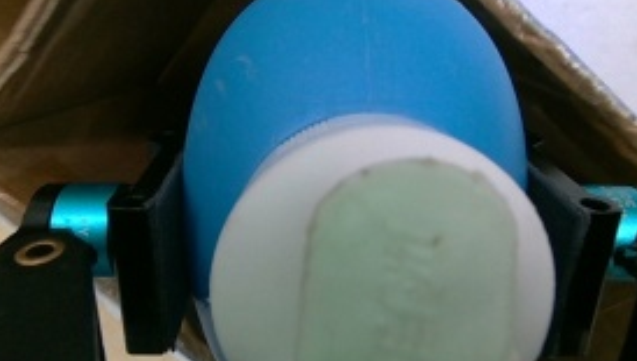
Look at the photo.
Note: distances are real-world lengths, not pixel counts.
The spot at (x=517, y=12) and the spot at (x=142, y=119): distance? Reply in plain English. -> The distance is about 0.153 meters.
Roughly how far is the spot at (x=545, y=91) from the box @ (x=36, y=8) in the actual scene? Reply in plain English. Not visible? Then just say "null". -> Approximately 0.095 meters.
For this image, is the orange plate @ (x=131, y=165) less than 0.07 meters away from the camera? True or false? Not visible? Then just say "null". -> null
